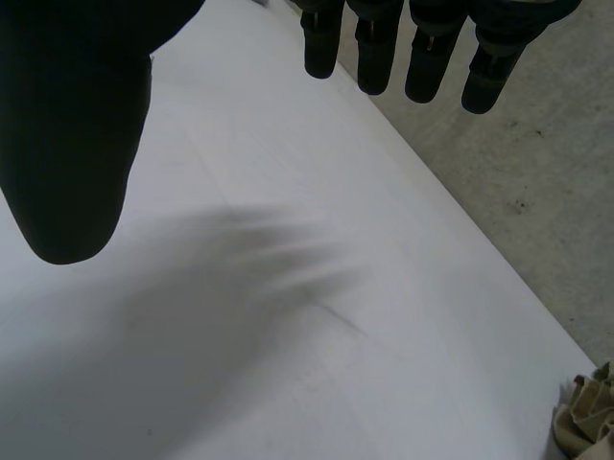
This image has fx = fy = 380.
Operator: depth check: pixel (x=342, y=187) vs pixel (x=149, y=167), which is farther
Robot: pixel (x=342, y=187)
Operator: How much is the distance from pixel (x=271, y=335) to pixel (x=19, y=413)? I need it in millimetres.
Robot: roughly 111 mm
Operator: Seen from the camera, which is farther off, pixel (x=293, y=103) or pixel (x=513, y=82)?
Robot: pixel (x=513, y=82)
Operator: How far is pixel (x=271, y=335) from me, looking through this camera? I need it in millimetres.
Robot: roughly 204 mm
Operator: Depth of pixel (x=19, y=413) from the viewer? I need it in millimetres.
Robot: roughly 124 mm
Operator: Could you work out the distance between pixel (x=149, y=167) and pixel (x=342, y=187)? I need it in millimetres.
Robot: roughly 204 mm
